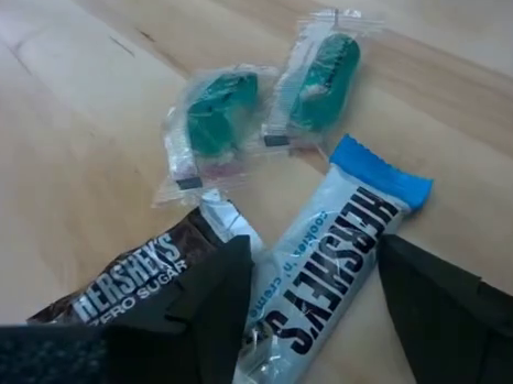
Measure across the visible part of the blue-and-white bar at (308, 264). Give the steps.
True size: about 2.6 cm
Edges: (277, 243), (354, 297)
Size in the image = sqrt((354 - 277)^2 + (297 - 243)^2) = 94 px
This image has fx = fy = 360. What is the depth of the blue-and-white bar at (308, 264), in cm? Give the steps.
Depth = focal length * true size / size in the image = 360 * 2.6 / 94 = 10.0 cm
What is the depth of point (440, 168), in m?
0.116
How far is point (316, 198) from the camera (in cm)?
10.9
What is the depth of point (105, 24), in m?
0.180
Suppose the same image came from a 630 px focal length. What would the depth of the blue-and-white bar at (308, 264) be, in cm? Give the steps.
Depth = focal length * true size / size in the image = 630 * 2.6 / 94 = 17.4 cm
